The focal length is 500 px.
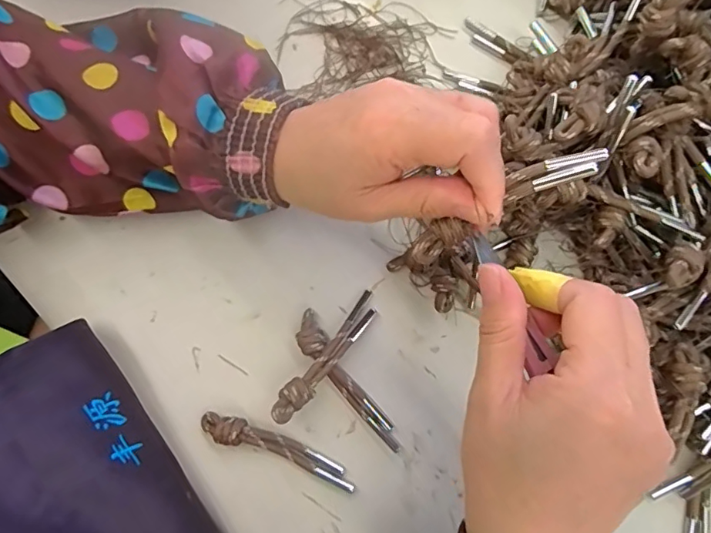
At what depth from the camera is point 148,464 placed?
0.822 feet

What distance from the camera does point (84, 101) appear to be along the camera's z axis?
25.0cm

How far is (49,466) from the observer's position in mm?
226

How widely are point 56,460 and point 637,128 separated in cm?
32.4

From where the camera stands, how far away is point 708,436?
0.896 feet

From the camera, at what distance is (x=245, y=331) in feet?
0.995

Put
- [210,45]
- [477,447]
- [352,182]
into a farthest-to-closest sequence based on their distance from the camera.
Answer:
[210,45] → [352,182] → [477,447]

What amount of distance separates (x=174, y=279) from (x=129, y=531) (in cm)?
13.7

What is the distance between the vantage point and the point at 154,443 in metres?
0.258

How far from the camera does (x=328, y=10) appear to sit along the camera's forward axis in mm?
346

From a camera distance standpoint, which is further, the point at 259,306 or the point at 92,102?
the point at 259,306

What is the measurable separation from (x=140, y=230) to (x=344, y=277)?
0.131m

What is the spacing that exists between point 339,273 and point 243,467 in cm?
12.3

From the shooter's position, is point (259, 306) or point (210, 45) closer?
point (210, 45)

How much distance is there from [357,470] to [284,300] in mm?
108

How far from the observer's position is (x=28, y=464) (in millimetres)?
221

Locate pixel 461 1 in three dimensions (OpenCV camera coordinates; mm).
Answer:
(72, -181, 345)

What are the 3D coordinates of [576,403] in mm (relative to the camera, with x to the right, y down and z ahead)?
(75, 47, 172)

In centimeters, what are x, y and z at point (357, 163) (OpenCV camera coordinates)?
(0.1, -4.3, 21.0)

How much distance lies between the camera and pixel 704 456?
0.926 feet

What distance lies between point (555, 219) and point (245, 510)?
244mm

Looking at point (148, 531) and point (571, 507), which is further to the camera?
point (148, 531)

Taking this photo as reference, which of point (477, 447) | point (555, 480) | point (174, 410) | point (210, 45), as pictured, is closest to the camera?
point (555, 480)
